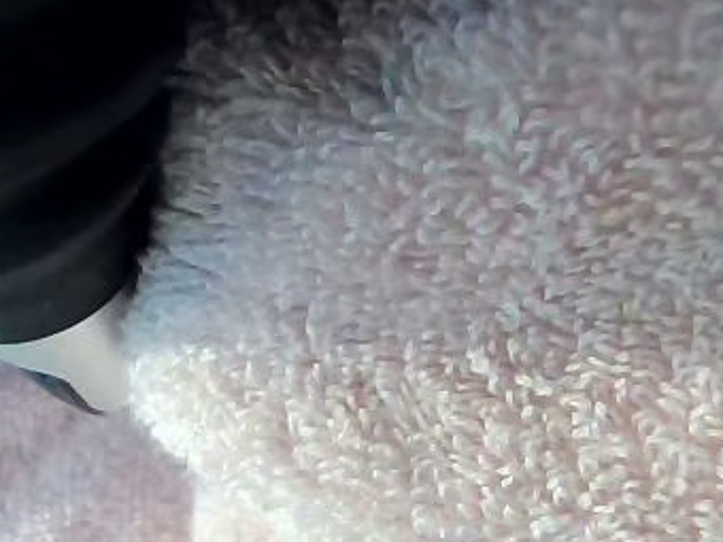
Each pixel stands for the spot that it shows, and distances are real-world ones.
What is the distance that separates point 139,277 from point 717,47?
65 mm

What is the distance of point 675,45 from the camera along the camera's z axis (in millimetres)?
65

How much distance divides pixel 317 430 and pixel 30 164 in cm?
3.8

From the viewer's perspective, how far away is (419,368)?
0.063 meters

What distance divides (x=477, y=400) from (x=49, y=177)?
0.155 ft

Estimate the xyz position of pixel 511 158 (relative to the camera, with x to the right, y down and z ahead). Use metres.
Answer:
(0.016, -0.012, 0.068)

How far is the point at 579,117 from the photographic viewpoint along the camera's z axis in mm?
67

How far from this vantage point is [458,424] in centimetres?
6.3

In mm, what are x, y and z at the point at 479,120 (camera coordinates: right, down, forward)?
(13, -16, 68)

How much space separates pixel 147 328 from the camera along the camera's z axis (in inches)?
2.74

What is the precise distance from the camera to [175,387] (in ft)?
0.227

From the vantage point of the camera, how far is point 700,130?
0.067m

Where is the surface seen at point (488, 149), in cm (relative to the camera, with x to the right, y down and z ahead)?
(1.3, -1.3, 6.8)

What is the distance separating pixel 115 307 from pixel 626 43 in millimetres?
60

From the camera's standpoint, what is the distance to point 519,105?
6.8 cm

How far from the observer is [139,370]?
7.3cm
